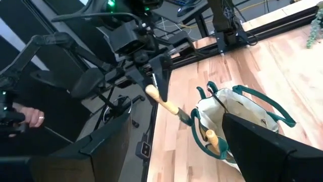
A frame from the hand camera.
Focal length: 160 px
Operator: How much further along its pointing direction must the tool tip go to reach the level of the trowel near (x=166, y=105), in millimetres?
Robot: 182
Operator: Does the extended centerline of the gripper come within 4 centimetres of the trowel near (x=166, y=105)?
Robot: No
